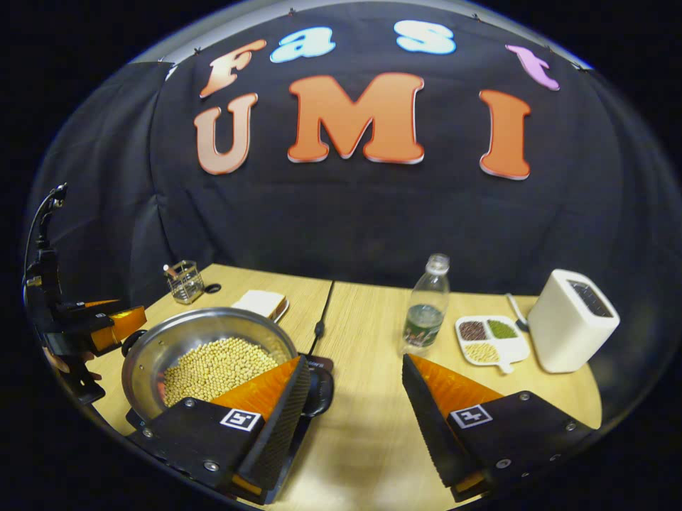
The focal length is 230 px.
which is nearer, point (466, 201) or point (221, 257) point (466, 201)
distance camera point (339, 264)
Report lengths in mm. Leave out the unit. 748
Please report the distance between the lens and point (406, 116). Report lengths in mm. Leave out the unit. 483
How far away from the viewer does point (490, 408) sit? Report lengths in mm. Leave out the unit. 56
